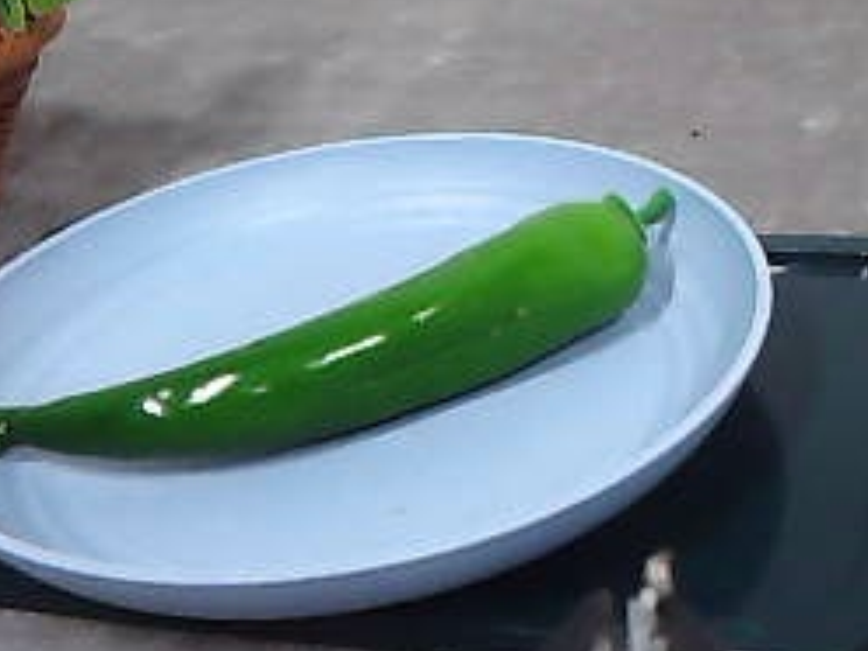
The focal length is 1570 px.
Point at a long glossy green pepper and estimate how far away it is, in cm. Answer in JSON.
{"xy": [341, 348], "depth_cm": 35.2}
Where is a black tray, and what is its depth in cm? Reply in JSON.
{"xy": [866, 446], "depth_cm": 35.0}
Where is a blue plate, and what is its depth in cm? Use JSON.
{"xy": [152, 495], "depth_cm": 34.9}
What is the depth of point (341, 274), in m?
0.42
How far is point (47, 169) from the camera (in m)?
0.53
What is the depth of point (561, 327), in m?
0.38
